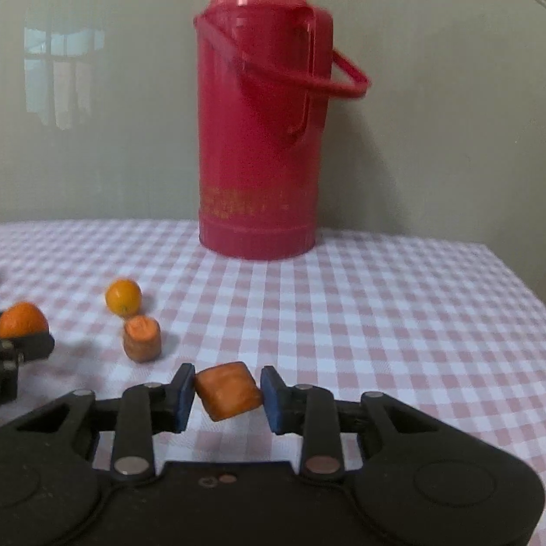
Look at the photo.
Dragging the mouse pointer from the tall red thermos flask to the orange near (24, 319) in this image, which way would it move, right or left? left
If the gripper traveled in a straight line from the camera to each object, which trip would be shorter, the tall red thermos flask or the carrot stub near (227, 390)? the carrot stub
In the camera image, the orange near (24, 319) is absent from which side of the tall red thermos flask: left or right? right
